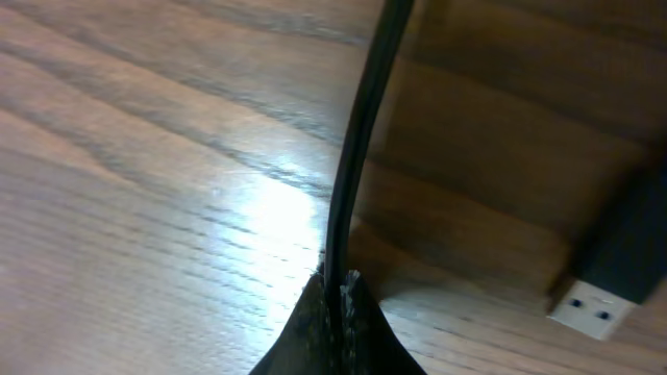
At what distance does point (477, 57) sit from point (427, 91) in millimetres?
12

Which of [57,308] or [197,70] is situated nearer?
[197,70]

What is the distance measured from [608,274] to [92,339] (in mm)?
170

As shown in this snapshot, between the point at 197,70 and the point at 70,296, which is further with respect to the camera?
the point at 70,296

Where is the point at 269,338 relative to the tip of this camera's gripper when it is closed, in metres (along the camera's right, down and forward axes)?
(-0.020, 0.015, 0.016)

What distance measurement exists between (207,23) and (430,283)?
87 millimetres

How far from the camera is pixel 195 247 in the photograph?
0.105 metres

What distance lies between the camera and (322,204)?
0.296 feet

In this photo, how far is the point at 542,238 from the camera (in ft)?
0.266

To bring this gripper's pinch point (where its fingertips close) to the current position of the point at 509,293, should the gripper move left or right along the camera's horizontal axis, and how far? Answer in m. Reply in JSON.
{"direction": "right", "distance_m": 0.047}

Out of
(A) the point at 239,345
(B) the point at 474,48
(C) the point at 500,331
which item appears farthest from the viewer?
(A) the point at 239,345

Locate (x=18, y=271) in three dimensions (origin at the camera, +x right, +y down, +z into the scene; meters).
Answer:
(-0.118, 0.032, 0.127)

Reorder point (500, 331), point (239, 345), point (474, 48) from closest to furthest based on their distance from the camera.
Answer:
point (474, 48), point (500, 331), point (239, 345)

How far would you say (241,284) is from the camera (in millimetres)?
106

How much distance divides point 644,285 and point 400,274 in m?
0.053

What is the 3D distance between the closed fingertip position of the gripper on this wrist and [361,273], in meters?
0.014

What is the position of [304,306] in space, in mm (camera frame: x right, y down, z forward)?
(-6, 27, 75)

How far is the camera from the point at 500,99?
73 millimetres

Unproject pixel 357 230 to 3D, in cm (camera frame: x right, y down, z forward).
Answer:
(0.7, 1.2, 9.1)

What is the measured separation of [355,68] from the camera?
7.7cm

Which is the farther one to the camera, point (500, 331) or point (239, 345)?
point (239, 345)

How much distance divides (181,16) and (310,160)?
4.7cm

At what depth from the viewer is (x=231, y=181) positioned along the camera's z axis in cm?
9.4

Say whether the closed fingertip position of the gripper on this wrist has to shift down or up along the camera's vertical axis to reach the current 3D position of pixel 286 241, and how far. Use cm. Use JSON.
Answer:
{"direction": "up", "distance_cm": 1.9}

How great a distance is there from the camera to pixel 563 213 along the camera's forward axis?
0.256ft

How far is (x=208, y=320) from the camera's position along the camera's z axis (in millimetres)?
114
